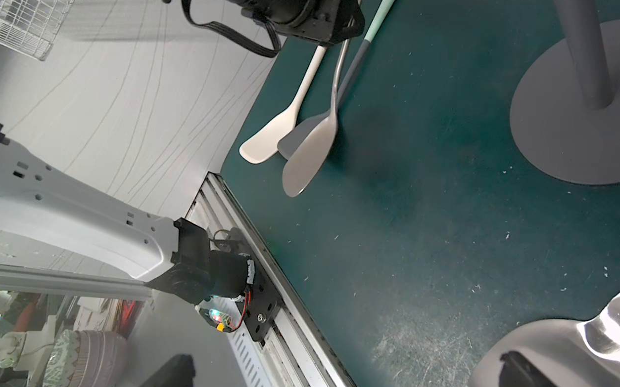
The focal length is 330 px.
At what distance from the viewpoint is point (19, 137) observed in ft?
1.98

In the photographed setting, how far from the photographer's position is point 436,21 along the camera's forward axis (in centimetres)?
41.9

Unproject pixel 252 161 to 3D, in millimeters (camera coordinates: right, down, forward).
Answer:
(-90, -49, 554)

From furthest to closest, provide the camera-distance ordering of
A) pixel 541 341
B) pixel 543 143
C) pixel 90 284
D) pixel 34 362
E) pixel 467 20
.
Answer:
1. pixel 34 362
2. pixel 90 284
3. pixel 467 20
4. pixel 543 143
5. pixel 541 341

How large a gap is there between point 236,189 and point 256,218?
110 millimetres

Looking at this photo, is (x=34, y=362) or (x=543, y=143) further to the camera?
(x=34, y=362)

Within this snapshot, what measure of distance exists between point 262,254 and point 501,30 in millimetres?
432

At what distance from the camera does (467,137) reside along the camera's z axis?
1.117 ft

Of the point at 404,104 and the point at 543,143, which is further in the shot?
the point at 404,104

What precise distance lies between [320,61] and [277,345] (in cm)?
43.0

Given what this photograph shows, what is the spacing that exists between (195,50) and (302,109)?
0.25 meters

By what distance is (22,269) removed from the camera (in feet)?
2.24

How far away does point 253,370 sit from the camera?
0.48 meters

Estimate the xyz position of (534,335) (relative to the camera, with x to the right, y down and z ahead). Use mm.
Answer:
(172, 101, 242)

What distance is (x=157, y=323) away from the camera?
2.433ft

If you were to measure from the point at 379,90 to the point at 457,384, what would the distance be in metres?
0.34

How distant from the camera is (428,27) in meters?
0.43

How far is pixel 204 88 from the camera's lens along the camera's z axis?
69.9 centimetres

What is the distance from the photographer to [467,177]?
329mm

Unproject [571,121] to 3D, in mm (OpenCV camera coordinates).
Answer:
(228, -58, 269)

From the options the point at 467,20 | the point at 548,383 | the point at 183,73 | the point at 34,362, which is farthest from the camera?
the point at 34,362

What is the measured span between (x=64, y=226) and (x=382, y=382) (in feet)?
1.15
